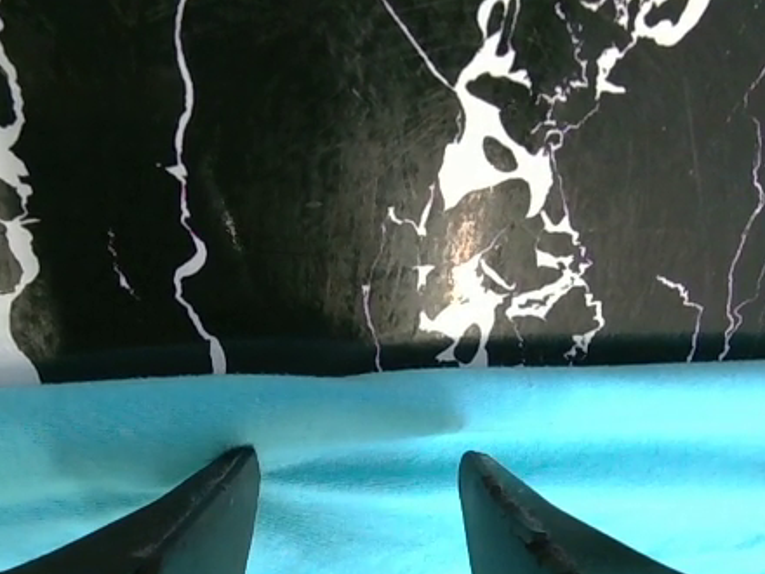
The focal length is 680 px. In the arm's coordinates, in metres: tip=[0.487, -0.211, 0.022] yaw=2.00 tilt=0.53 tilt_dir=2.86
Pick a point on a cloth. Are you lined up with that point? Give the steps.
Cloth: at (762, 477)
Where the gripper would land: (342, 452)
Gap right in the picture ≈ 0.129 m
Gap up in the picture ≈ -0.030 m
Picture right, in the arm's axes = (cos(yaw), sin(yaw)) = (cos(2.00), sin(2.00)) = (-0.416, 0.909)
Picture up, in the arm's axes = (-sin(yaw), cos(yaw)) = (-0.909, -0.416)
Move = gap right · picture right + gap up · picture up = 0.129 · (-0.416, 0.909) + (-0.030) · (-0.909, -0.416) = (-0.026, 0.130) m
Target = tip + move = (0.487, -0.211) + (-0.026, 0.130) = (0.461, -0.081) m
Distance to move = √((-0.026)² + 0.130²) = 0.133 m
Lined up (within 0.02 m)? 0.133 ≥ 0.02, so no
